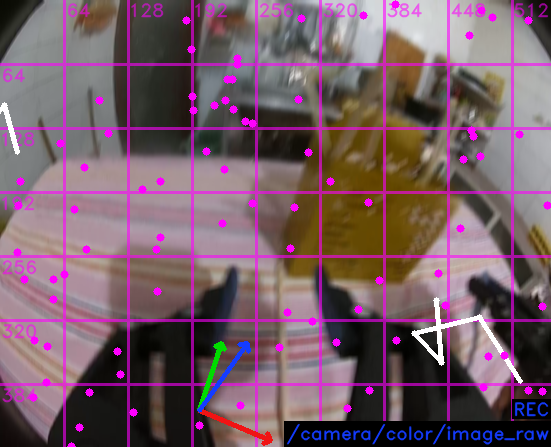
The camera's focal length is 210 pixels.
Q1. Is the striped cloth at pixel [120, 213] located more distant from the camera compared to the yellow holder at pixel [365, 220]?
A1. yep

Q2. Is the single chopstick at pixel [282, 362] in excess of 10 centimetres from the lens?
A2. yep

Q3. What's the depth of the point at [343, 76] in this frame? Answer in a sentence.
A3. In this image, the depth of the point at [343, 76] is roughly 115.4 centimetres.

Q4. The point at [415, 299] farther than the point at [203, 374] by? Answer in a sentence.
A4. The difference in camera distance, the point at [415, 299] minus the point at [203, 374], is 8.0 centimetres.

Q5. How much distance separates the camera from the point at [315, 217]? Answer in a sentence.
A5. The estimated depth of the point at [315, 217] from the camera is 16.2 centimetres.

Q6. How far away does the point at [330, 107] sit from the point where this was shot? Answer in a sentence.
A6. In this image, the depth of the point at [330, 107] is roughly 91.2 centimetres.

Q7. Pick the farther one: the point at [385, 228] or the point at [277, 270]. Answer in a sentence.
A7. Between the point at [385, 228] and the point at [277, 270], the greater distance from the camera belongs to the point at [277, 270].

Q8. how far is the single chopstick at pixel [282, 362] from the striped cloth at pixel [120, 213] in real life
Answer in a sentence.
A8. Going straight from the striped cloth at pixel [120, 213] to the single chopstick at pixel [282, 362] covers 24.6 centimetres.

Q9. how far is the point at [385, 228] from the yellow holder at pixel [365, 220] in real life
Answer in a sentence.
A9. distance from the yellow holder at pixel [365, 220] to the point at [385, 228] is roughly 2.5 centimetres

